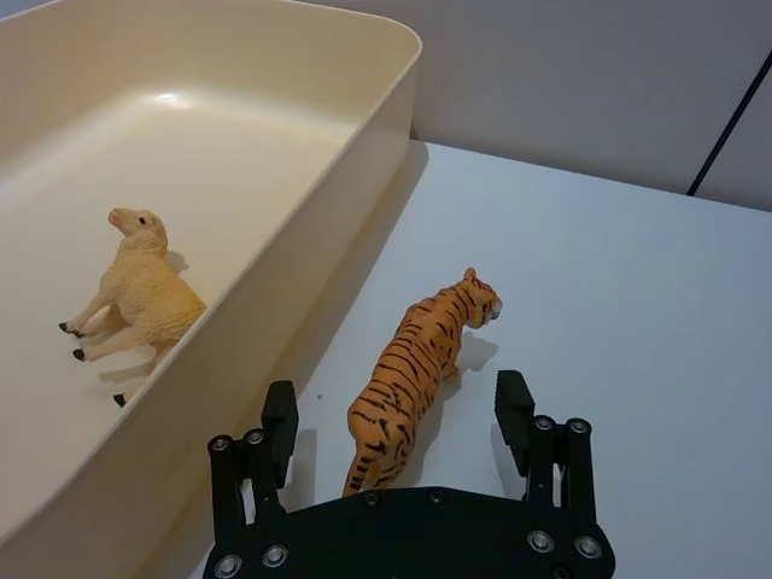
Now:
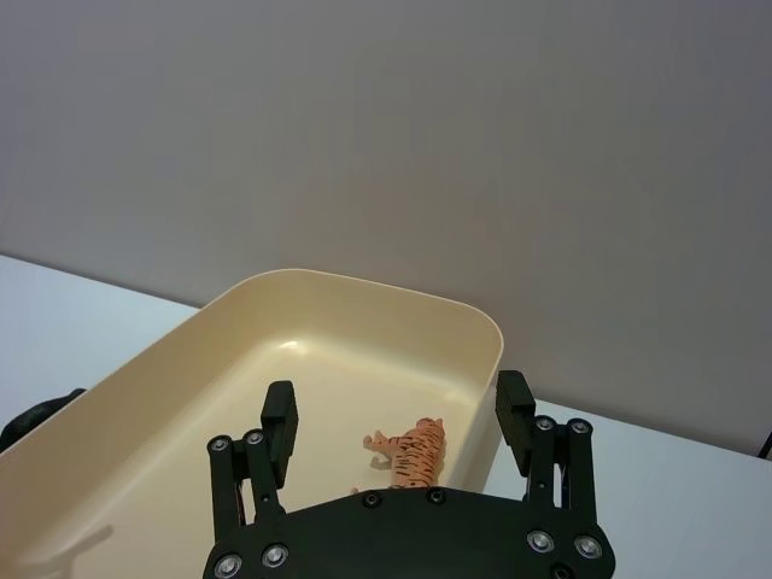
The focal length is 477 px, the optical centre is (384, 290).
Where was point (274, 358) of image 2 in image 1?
[148, 112]
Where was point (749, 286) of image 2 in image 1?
out of view
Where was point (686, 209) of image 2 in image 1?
out of view
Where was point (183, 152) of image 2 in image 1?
out of view
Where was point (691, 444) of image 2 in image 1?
[619, 184]
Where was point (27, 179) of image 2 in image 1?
out of view
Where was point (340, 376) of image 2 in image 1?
[230, 129]
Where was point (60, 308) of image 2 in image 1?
out of view
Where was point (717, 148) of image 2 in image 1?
out of view
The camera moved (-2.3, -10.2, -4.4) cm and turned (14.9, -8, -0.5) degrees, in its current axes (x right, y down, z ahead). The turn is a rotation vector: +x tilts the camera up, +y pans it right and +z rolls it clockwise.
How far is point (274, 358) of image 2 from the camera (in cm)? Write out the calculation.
Same point in image 1: (148, 112)
Lens distortion: small
Corrected for the turn = (148, 112) rotated by (-14.9, 8, 0.5) degrees = (238, 248)
Disparity in y = 248 - 358 = -110 px
Pixels from centre = 248 - 290 = -42 px
Depth = (focal length * move down - pixels from centre * move ahead) / disparity = (477 * (-10.2) - (-42) * (-4.4)) / (-110) = (-4865.4 - 184.8) / (-110) = -5050.2 / (-110) = 45.9 cm
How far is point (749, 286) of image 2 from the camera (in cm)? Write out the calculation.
Same point in image 1: out of view, so can't triangulate
Depth: about 27.8 cm
